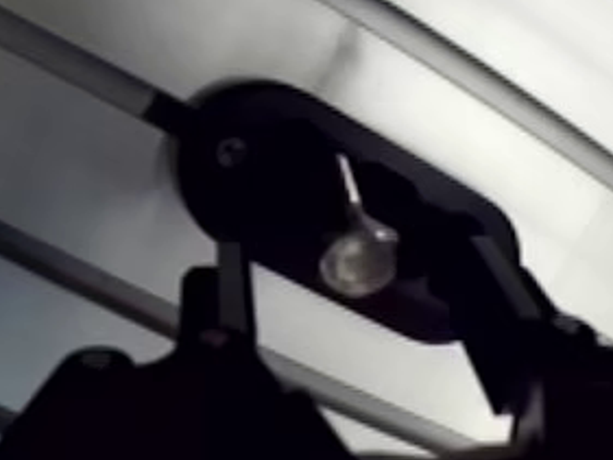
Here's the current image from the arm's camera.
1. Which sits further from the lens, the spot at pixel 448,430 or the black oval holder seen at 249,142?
the spot at pixel 448,430
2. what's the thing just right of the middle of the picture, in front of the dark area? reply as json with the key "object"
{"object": "shiny rounded piece with a thin stem"}
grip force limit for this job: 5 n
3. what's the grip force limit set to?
5 n
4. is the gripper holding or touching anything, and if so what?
its fingers are up against a black oval-shaped piece, though it's hard to tell if they're gripping it.
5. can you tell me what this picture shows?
a blurry close-up of dark gripper fingers by a black oval piece with a shiny rounded bit on it, in front of a pale surface with diagonal bars.
